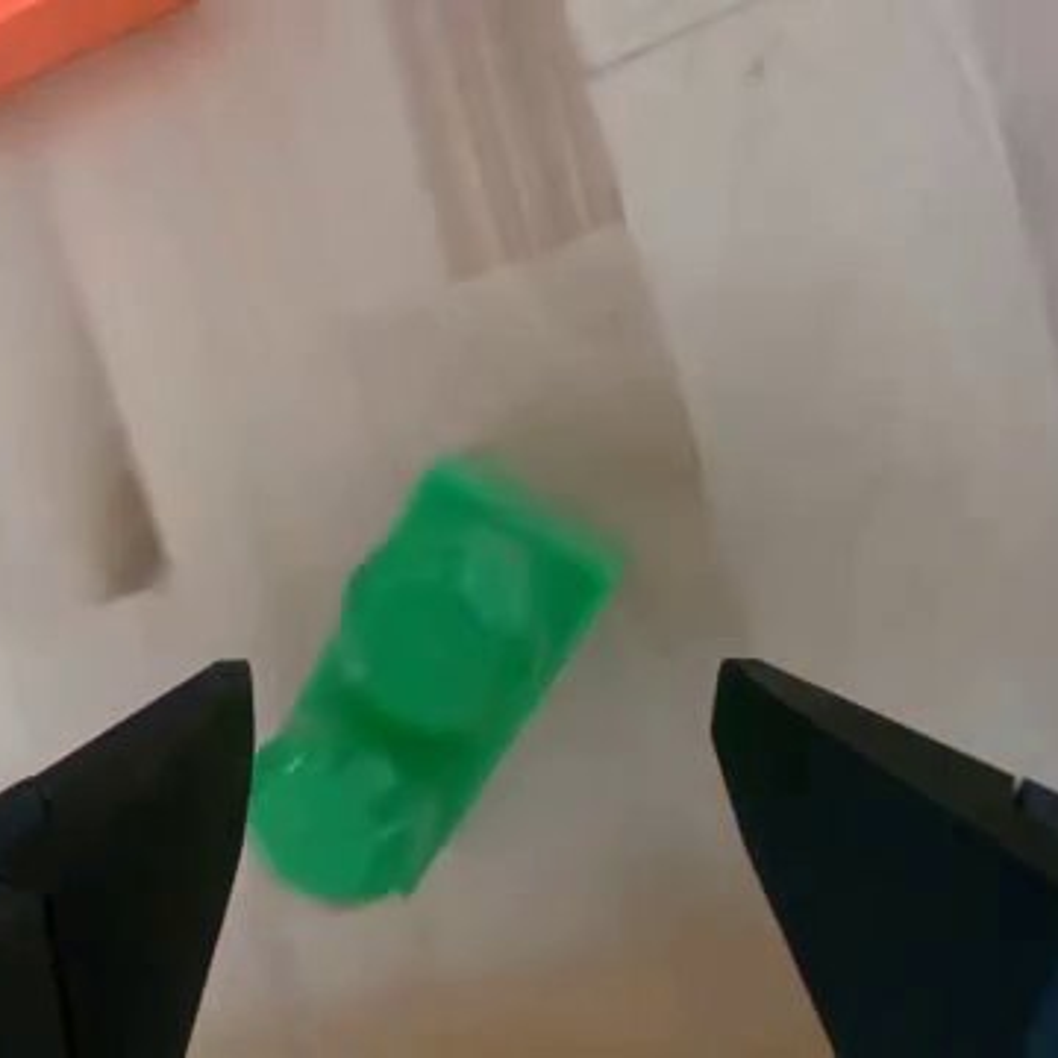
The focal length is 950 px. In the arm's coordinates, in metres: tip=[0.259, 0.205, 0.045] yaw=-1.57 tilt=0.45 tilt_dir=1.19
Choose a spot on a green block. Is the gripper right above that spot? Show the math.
Green block: at (433, 683)
Going straight down, the gripper lands at: (514, 664)
Offset right in the picture ≈ -0.010 m
Offset up in the picture ≈ -0.003 m
Picture right, in the arm's axes = (cos(yaw), sin(yaw)) = (cos(-1.57), sin(-1.57)) = (0.001, -1.000)
Picture up, in the arm's axes = (-sin(yaw), cos(yaw)) = (1.000, 0.001)
Move = offset right · picture right + offset up · picture up = -0.010 · (0.001, -1.000) + (-0.003) · (1.000, 0.001) = (-0.003, 0.010) m
Goal = tip + move = (0.259, 0.205) + (-0.003, 0.010) = (0.256, 0.215) m
Length of the move = √((-0.003)² + 0.010²) = 0.010 m
Lined up (within 0.02 m)? 0.010 < 0.02, so yes
